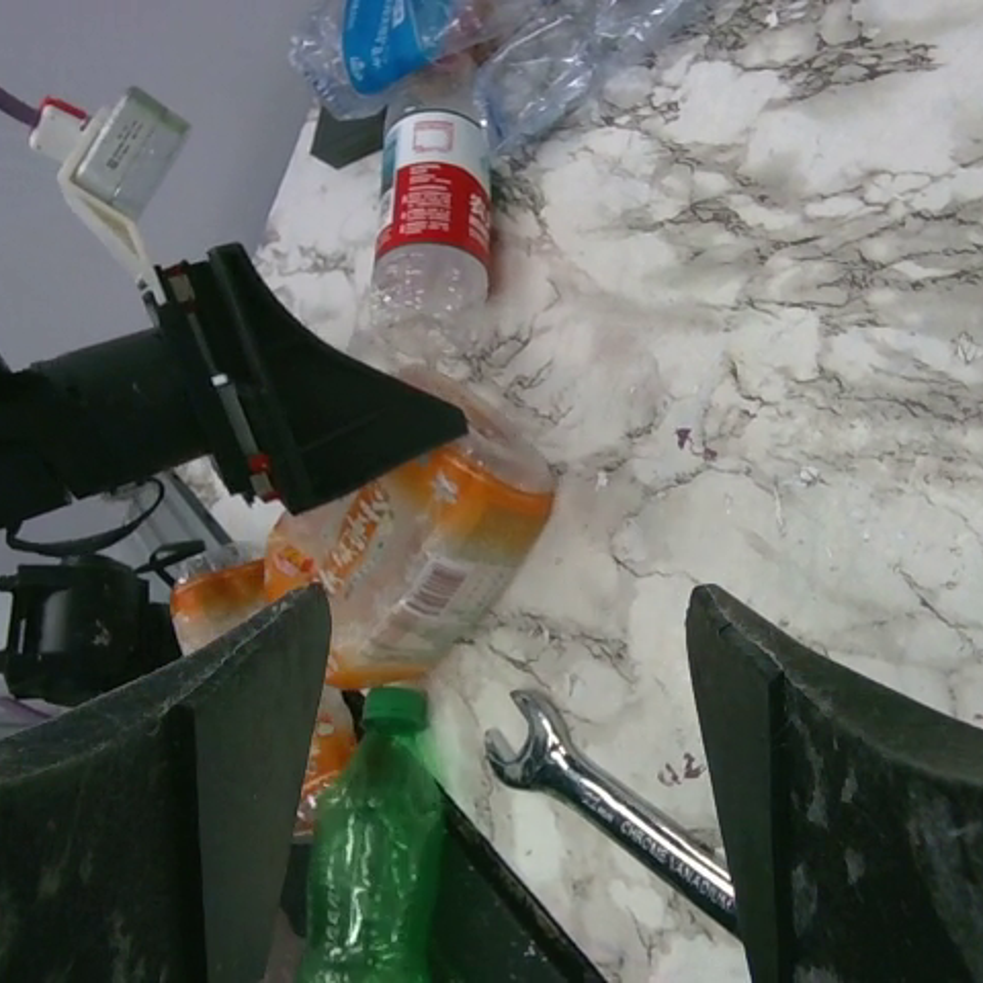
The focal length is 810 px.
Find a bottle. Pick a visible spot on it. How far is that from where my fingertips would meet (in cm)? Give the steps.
Where the fingertips would meet: at (505, 603), depth ≈ 14.9 cm
Bottle: at (373, 871), depth ≈ 35.6 cm
Ahead = object depth - fingertip depth = 35.6 - 14.9 = 20.7 cm
Right of the fingertips ≈ -6.7 cm
Down from the fingertips ≈ 14.7 cm
Distance = √(ahead² + right² + down²) = √(20.7² + (-6.7)² + 14.7²) = 26.3 cm
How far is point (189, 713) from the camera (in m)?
0.089
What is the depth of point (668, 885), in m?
0.308
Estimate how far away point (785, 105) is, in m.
0.347
